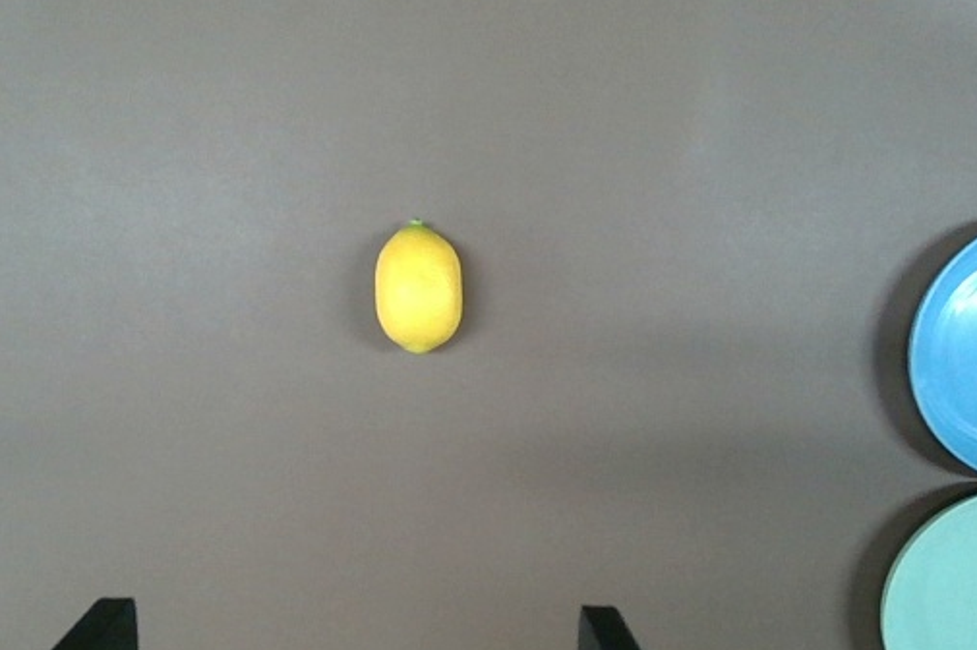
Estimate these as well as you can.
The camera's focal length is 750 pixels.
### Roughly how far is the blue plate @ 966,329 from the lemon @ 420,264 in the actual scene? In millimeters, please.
403 mm

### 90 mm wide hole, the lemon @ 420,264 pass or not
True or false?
true

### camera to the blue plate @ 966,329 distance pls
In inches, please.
21.4 in

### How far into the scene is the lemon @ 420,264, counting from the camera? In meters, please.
0.509 m

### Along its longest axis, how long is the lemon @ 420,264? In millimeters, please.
93 mm

